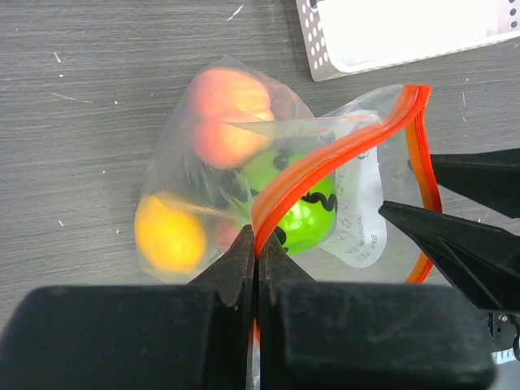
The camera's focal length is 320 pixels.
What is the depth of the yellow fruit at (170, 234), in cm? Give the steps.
Real size ≈ 7.7 cm
Opposite edges: (170, 193), (170, 271)
Size in pixels = 271 - 193 = 78 px
Distance from the camera = focal length * real size / size in pixels = 320 * 7.7 / 78 = 31.6 cm
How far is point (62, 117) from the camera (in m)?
0.318
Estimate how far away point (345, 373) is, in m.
0.029
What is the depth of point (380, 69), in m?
0.385
